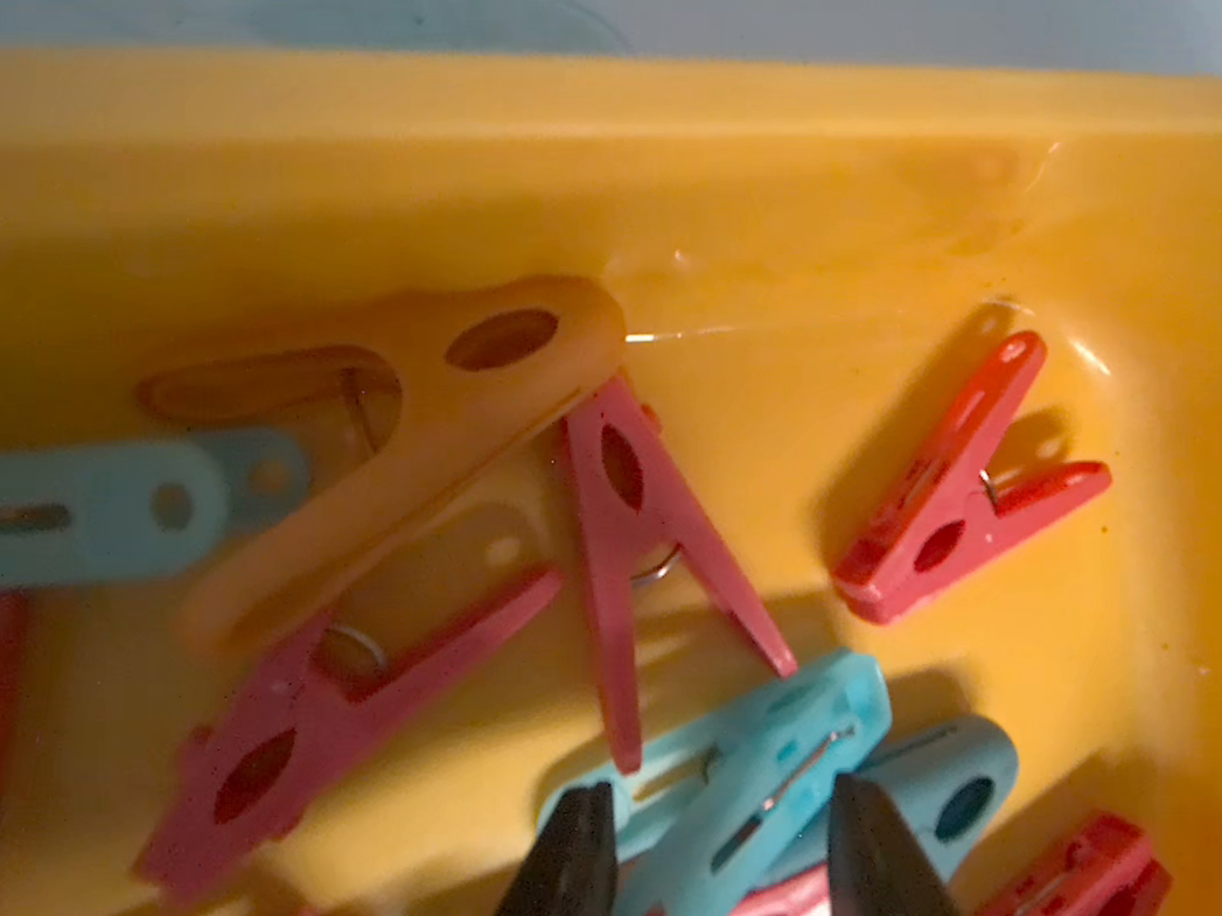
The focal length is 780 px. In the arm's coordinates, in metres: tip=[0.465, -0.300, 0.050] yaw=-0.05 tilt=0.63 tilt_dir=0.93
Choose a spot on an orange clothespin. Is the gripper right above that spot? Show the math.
Orange clothespin: pixel (414, 452)
Spot straight below the gripper: (650, 703)
Gap right in the picture ≈ -0.034 m
Gap up in the picture ≈ 0.038 m
Picture right, in the arm's axes = (cos(yaw), sin(yaw)) = (cos(-0.05), sin(-0.05)) = (0.999, -0.050)
Picture up, in the arm's axes = (-sin(yaw), cos(yaw)) = (0.050, 0.999)
Move = gap right × picture right + gap up × picture up = -0.034 × (0.999, -0.050) + 0.038 × (0.050, 0.999) = (-0.032, 0.040) m
New position = tip + move = (0.465, -0.300) + (-0.032, 0.040) = (0.433, -0.260) m
Distance to move = √((-0.032)² + 0.040²) = 0.051 m
Lined up (within 0.02 m)? 0.051 ≥ 0.02, so no
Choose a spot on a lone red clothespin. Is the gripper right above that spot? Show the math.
Lone red clothespin: pixel (962, 488)
Spot straight below the gripper: (650, 703)
Gap right in the picture ≈ 0.054 m
Gap up in the picture ≈ 0.029 m
Picture right, in the arm's axes = (cos(yaw), sin(yaw)) = (cos(-0.05), sin(-0.05)) = (0.999, -0.050)
Picture up, in the arm's axes = (-sin(yaw), cos(yaw)) = (0.050, 0.999)
Move = gap right × picture right + gap up × picture up = 0.054 × (0.999, -0.050) + 0.029 × (0.050, 0.999) = (0.055, 0.026) m
New position = tip + move = (0.465, -0.300) + (0.055, 0.026) = (0.520, -0.274) m
Distance to move = √(0.055² + 0.026²) = 0.061 m
Lined up (within 0.02 m)? 0.061 ≥ 0.02, so no
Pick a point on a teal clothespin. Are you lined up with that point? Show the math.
Teal clothespin: pixel (789, 727)
Spot straight below the gripper: (650, 703)
Gap right in the picture ≈ 0.021 m
Gap up in the picture ≈ -0.004 m
Picture right, in the arm's axes = (cos(yaw), sin(yaw)) = (cos(-0.05), sin(-0.05)) = (0.999, -0.050)
Picture up, in the arm's axes = (-sin(yaw), cos(yaw)) = (0.050, 0.999)
Move = gap right × picture right + gap up × picture up = 0.021 × (0.999, -0.050) + (-0.004) × (0.050, 0.999) = (0.021, -0.005) m
New position = tip + move = (0.465, -0.300) + (0.021, -0.005) = (0.486, -0.305) m
Distance to move = √(0.021² + (-0.005)²) = 0.022 m
Lined up (within 0.02 m)? 0.022 ≥ 0.02, so no
